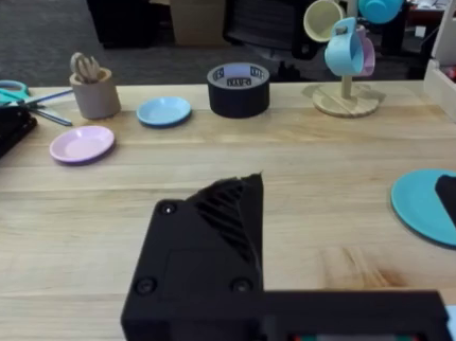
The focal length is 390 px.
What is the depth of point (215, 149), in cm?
50.8
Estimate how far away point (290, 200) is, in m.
0.427
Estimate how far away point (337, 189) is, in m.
0.442
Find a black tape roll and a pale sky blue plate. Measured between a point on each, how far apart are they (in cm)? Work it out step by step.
Black tape roll: at (239, 78), depth ≈ 58.5 cm
Pale sky blue plate: at (165, 110), depth ≈ 58.7 cm
Offset in the image plane ≈ 12.1 cm
Depth offset = 58.7 − 58.5 = 0.2 cm
Total distance = √(offset in the image plane² + depth offset²) = √(12.1² + 0.2²) = 12.1 cm
